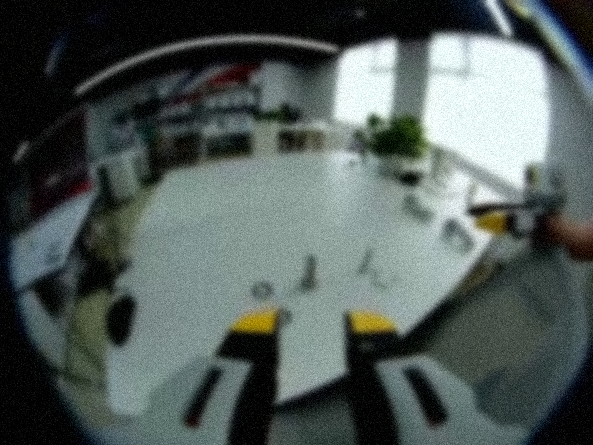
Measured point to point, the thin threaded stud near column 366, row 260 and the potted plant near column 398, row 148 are 75.0 cm apart.
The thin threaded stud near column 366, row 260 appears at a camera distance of 37.6 cm.
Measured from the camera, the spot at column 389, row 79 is 246.6 cm away.
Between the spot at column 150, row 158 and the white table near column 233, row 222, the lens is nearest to the white table near column 233, row 222.
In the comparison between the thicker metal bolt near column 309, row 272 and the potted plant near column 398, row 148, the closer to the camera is the thicker metal bolt.
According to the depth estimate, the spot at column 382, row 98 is 276.3 cm from the camera.
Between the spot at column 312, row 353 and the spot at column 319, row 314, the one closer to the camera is the spot at column 312, row 353.
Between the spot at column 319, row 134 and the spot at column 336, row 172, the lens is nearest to the spot at column 336, row 172.
